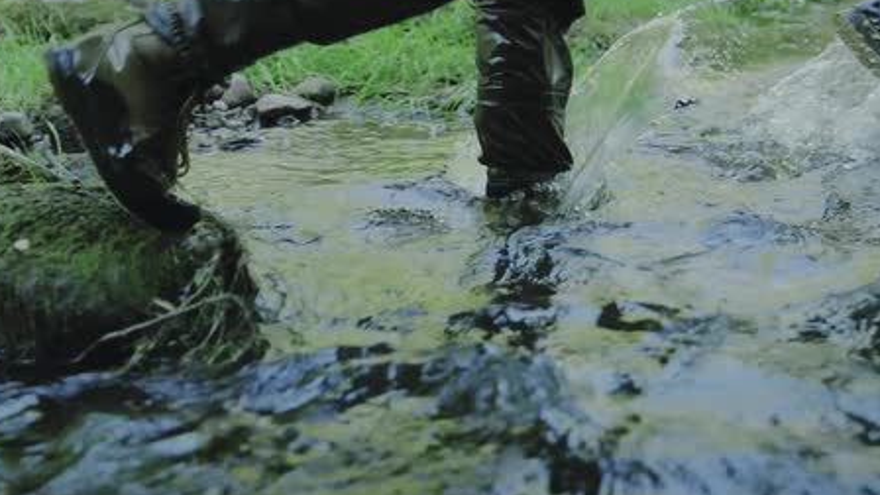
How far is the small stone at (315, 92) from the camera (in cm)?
454.3
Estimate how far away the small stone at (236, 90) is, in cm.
447.7
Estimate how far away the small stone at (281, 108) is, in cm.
434.4
